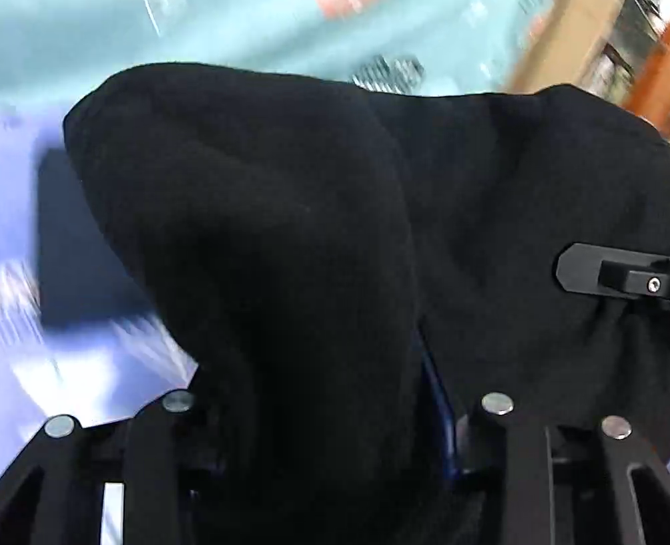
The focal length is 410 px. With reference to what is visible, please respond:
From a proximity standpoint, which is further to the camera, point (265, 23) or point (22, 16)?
point (265, 23)

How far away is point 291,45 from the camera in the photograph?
1.581 ft

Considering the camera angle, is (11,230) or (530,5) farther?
(530,5)

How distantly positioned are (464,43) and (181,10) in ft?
1.746

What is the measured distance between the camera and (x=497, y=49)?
712 mm

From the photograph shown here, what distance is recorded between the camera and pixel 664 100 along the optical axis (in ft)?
5.004

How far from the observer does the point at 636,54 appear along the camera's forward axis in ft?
4.880

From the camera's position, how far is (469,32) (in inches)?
25.54

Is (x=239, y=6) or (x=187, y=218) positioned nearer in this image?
(x=187, y=218)

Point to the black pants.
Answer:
[337,264]

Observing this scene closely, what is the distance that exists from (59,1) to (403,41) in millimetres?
524

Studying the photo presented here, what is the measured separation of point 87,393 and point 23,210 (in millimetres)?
196

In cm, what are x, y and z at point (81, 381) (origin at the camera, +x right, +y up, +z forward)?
(-20.1, -9.4, 27.7)

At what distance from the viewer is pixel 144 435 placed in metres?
0.075

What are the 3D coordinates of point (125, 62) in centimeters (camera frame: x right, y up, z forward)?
(-24.8, 23.8, 38.8)

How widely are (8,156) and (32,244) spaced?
0.124 metres

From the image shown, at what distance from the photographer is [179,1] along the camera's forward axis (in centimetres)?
36.4

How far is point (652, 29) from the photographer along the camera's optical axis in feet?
3.657
